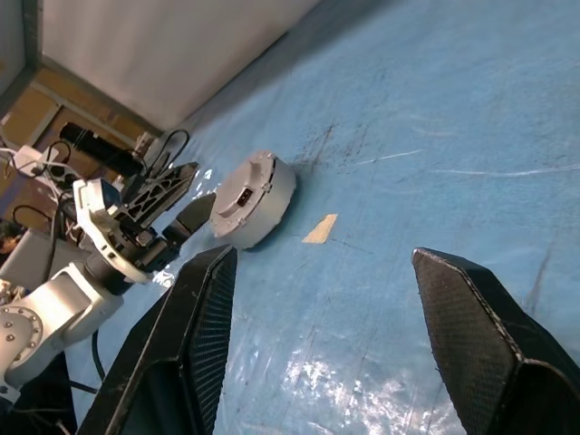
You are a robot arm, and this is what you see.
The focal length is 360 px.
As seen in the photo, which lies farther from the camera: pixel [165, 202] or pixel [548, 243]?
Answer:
The more distant is pixel [165, 202].
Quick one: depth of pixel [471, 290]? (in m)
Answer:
Somewhere near 0.073 m.
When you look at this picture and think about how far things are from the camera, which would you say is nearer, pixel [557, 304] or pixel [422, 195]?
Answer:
The nearer one is pixel [557, 304].
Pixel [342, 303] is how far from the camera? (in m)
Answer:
Its depth is about 0.214 m.
